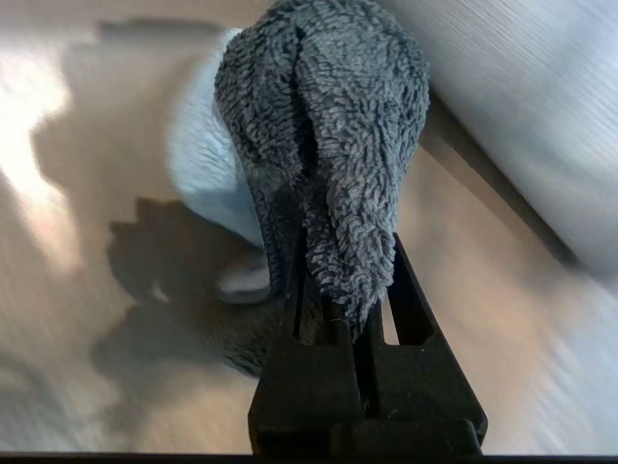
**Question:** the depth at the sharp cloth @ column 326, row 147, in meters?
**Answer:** It's roughly 0.10 meters from the lens.

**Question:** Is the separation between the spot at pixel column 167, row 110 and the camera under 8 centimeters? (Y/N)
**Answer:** N.

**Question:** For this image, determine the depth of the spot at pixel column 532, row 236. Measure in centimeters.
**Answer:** I'd estimate 34 centimeters.

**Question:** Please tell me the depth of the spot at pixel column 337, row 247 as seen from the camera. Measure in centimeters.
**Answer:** Estimated at 9 centimeters.

